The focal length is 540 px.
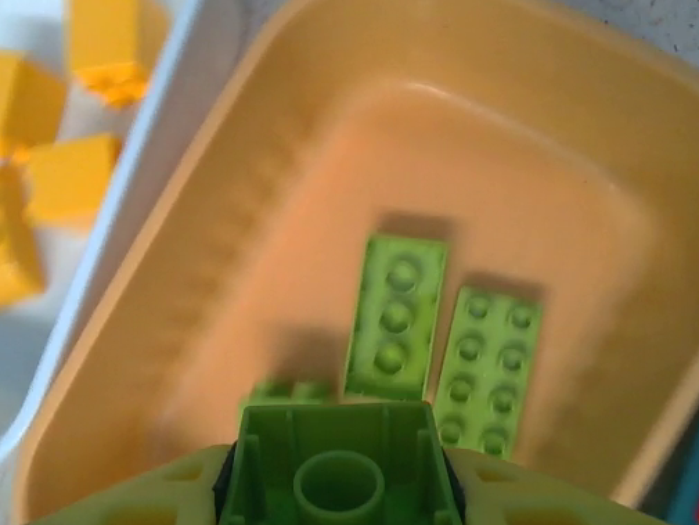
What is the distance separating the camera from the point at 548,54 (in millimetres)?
174

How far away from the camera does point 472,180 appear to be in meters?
0.218

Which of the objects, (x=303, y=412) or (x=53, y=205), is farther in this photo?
(x=53, y=205)

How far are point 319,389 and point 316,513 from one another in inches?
5.58

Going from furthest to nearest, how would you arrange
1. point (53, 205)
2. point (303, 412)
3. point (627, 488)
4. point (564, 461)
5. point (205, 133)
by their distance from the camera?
point (53, 205), point (564, 461), point (205, 133), point (627, 488), point (303, 412)

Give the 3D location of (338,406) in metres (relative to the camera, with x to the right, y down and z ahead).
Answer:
(-0.002, 0.023, 0.085)

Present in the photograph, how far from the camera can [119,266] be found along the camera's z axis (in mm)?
180

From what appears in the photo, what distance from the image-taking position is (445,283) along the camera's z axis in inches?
8.51

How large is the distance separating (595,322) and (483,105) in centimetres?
9.3

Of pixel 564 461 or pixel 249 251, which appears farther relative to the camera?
pixel 249 251

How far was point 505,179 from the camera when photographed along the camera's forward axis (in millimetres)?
217

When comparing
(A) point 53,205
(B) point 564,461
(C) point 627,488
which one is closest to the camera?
(C) point 627,488

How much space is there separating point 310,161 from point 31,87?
0.128m

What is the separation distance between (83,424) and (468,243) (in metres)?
0.158

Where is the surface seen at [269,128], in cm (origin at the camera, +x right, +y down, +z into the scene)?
(-2.9, -4.8, 19.6)

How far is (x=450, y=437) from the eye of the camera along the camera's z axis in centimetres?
20.2

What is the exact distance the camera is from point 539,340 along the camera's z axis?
0.685ft

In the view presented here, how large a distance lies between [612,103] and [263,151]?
0.390 ft

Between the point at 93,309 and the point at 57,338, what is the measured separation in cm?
1.4

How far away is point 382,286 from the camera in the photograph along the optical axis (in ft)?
0.690

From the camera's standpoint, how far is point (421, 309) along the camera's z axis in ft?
0.682

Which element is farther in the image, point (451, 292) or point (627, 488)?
point (451, 292)

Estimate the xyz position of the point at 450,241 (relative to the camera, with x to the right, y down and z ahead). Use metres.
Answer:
(0.040, -0.008, 0.218)
